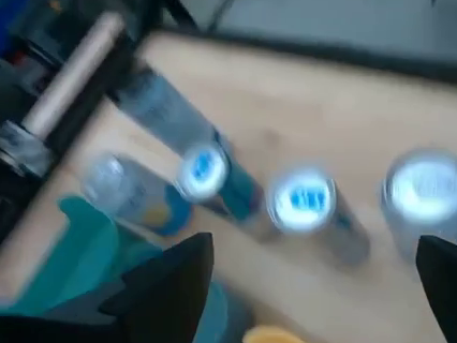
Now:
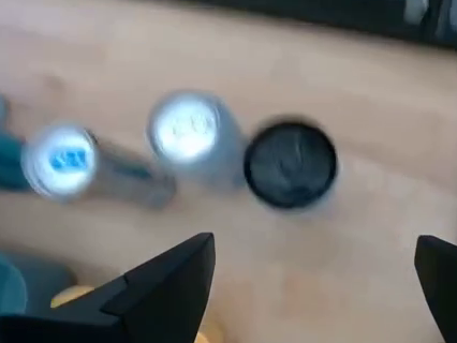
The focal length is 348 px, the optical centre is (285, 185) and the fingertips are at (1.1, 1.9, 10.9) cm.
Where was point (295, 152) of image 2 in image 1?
out of view
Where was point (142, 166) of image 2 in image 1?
[350, 220]
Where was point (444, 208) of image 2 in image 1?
out of view
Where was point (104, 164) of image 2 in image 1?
[336, 209]
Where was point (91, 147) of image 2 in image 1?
[331, 191]
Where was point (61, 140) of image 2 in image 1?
[304, 181]
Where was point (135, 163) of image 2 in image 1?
[350, 215]
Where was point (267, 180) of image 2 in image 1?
out of view
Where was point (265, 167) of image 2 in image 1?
out of view
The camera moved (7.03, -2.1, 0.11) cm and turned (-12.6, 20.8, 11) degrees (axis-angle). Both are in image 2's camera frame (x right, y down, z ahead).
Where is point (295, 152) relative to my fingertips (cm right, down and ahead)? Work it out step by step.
Match in image 1: out of view, so can't triangulate
Estimated depth ≈ 19.1 cm
Right of the camera = (x - centre x) · depth / focal length = (295 - 285) · 19.1 / 348 = 0.5 cm
Down from the camera = (y - centre y) · depth / focal length = (152 - 185) · 19.1 / 348 = -1.8 cm
From the fingertips = (right, down, depth) - fingertips = (0.5, -1.8, 19.1) - (1.1, 1.9, 10.9) = (-0.6, -3.7, 8.2) cm
If I closed now, would that point be between the fingertips? no
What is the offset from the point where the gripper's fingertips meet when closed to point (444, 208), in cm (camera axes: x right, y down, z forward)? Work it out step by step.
Match in image 1: out of view, so can't triangulate
Estimated depth ≈ 33.3 cm
Right of the camera ≈ 15.4 cm
Down from the camera ≈ 2.2 cm
From the fingertips = (right, down, depth) - fingertips = (15.4, 2.2, 33.3) - (1.1, 1.9, 10.9) = (14.3, 0.3, 22.4) cm
If I closed now, would that point be between the fingertips? no
